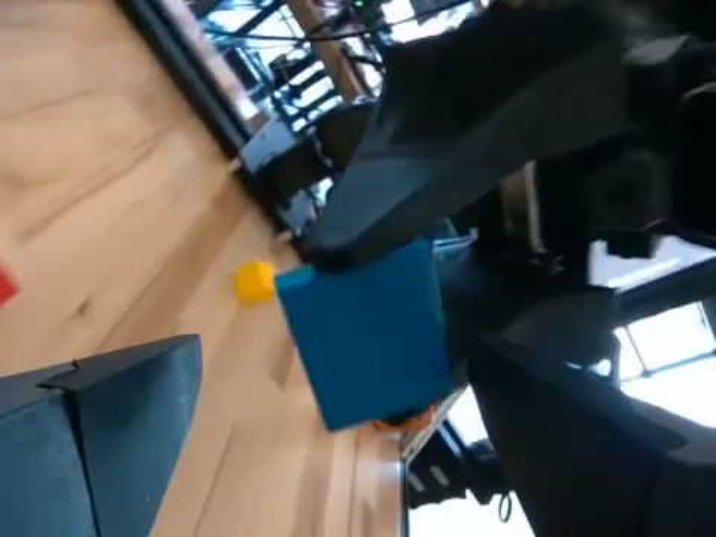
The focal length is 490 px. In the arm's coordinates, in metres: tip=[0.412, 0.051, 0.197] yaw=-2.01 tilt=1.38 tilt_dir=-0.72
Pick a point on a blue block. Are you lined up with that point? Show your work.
Blue block: pixel (369, 331)
Where the gripper would land if lowered straight down: (336, 357)
Error right in the image: about -0.005 m (measured in the arm's xy plane; from this camera angle, the point appears right of the landing spot)
Error up in the image: about -0.002 m
Image right, in the arm's axes = (cos(yaw), sin(yaw)) = (cos(-2.01), sin(-2.01)) = (-0.425, -0.905)
Image up, in the arm's axes = (-sin(yaw), cos(yaw)) = (0.905, -0.425)
Move = error right * image right + error up * image up = -0.005 * (-0.425, -0.905) + (-0.002) * (0.905, -0.425) = (0.000, 0.005) m
New position = tip + move = (0.412, 0.051) + (0.000, 0.005) = (0.412, 0.056) m
Length of the move = sqrt(0.000^2 + 0.005^2) = 0.005 m
Lined up (within 0.02 m)? 0.005 < 0.02, so yes
